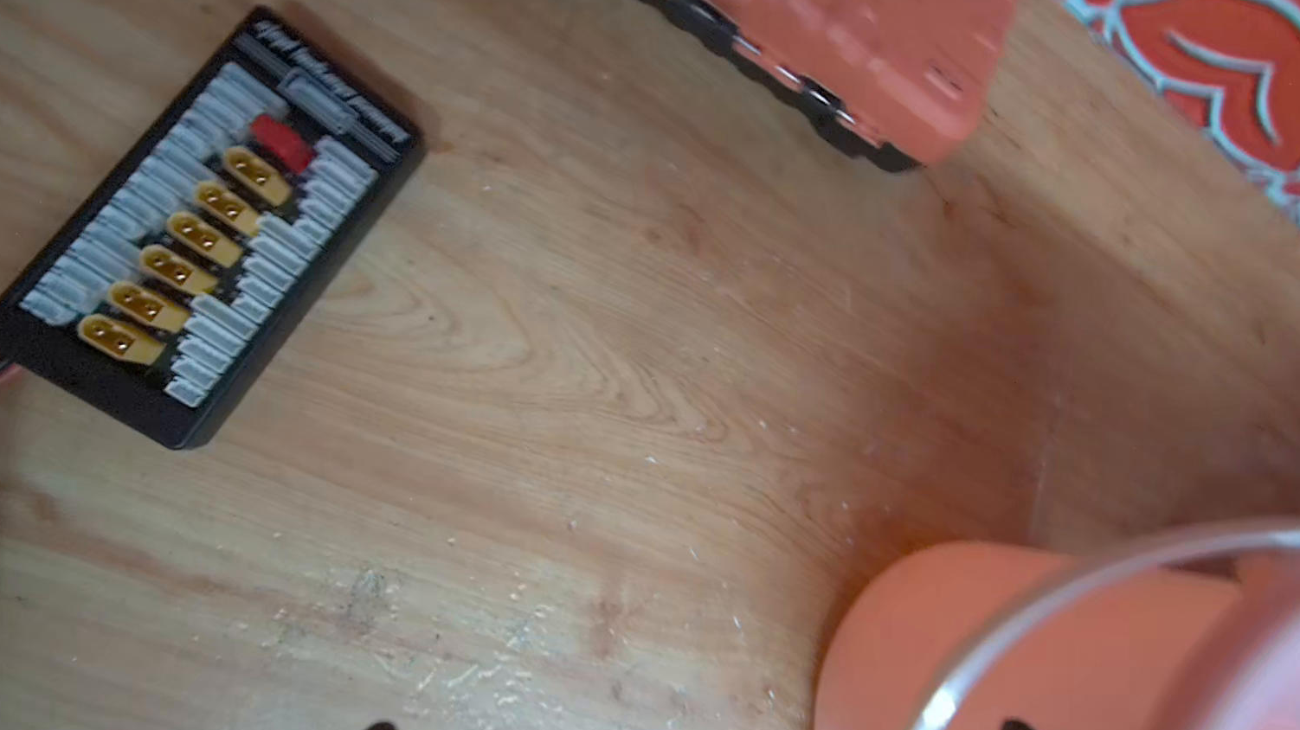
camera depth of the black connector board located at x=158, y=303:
0.205 m.
